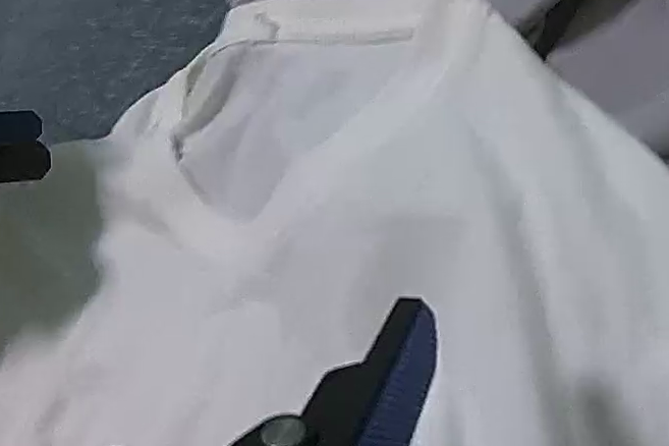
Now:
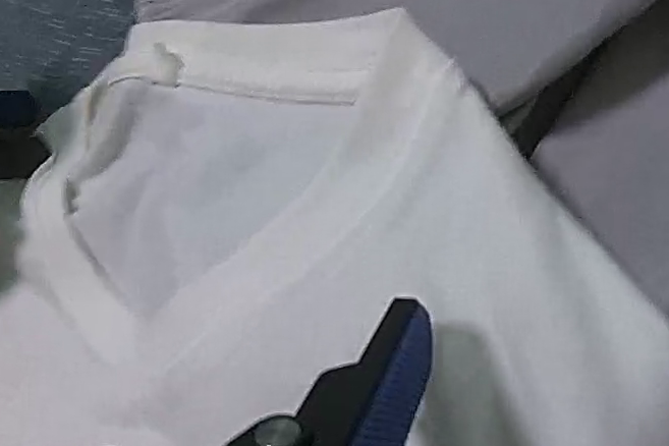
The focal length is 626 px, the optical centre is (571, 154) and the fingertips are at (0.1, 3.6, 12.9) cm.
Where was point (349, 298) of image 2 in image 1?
[413, 172]
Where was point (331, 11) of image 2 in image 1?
out of view
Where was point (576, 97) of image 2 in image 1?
[573, 19]
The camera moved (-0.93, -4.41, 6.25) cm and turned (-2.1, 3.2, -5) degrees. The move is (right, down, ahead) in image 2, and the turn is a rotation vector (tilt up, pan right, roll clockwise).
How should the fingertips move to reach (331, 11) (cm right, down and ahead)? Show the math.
Same point in image 1: out of view, so can't triangulate
Depth by eye ≈ 17.2 cm
Right of the camera ≈ -7.1 cm
Down from the camera ≈ -4.2 cm
Offset = (right, down, depth) − fingertips = (-7.1, -4.2, 17.2) − (0.1, 3.6, 12.9) = (-7.2, -7.8, 4.3) cm
If I closed now, would that point be between the fingertips? no
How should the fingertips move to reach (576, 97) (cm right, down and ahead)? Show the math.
Same point in image 1: (573, 19)
Lens distortion: small
With the camera's turn undone = (573, 19) rotated by (2.1, -3.2, 5) degrees = (551, -6)
Shift in y = -6 − 97 = -103 px
Pixels from centre = -6 − 154 = -160 px
Depth = (focal length × move down − pixels from centre × move ahead) / shift = (626 × (-4.41) − (-160) × 6.25) / (-103) = (-2760.66 − (-1000)) / (-103) = -1760.66 / (-103) = 17.1 cm
Right of the camera = (x − centre x) × depth / focal length = (576 − 571) × 17.1 / 626 = 0.1 cm
Down from the camera = (y − centre y) × depth / focal length = (97 − 154) × 17.1 / 626 = -1.6 cm
Offset = (right, down, depth) − fingertips = (0.1, -1.6, 17.1) − (0.1, 3.6, 12.9) = (0.0, -5.2, 4.2) cm
If I closed now, would that point be between the fingertips? no
